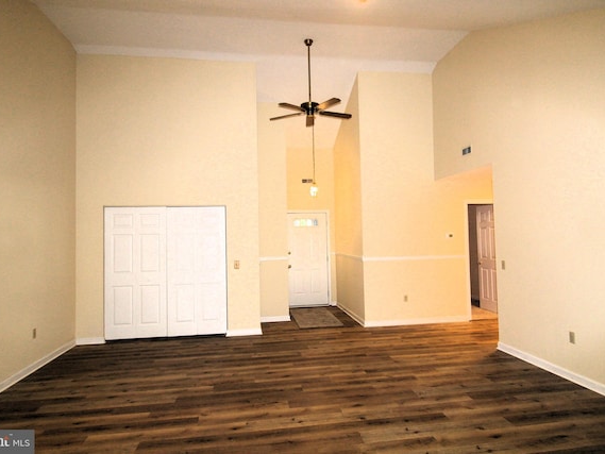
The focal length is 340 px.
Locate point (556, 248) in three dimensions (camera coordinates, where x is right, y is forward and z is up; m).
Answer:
(2.75, 3.70, -0.23)

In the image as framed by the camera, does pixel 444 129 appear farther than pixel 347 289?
No

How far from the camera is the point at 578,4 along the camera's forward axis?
3264mm

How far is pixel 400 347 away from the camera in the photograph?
4690 mm

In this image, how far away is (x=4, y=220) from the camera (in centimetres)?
357

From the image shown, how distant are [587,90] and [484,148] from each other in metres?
1.47

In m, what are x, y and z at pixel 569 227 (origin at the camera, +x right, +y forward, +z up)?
(2.76, 3.55, 0.00)

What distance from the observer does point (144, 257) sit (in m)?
5.28

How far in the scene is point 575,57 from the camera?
3413mm

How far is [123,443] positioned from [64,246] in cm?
331

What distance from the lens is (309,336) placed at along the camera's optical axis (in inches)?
210

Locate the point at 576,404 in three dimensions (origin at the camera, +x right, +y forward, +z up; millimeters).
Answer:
(2418, 3021, -1565)

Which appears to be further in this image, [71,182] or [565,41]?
[71,182]

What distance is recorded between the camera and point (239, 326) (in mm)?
5413

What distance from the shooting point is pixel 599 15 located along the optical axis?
3210 mm

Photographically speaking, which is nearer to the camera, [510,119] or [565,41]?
[565,41]

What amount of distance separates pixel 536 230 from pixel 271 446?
3641 mm

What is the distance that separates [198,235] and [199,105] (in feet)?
6.81

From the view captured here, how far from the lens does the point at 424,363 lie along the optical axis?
13.3 feet

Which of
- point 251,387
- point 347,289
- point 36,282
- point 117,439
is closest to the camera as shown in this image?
point 117,439

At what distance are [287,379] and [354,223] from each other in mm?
3448

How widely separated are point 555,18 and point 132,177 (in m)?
5.72

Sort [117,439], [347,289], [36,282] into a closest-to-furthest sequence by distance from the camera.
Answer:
[117,439], [36,282], [347,289]
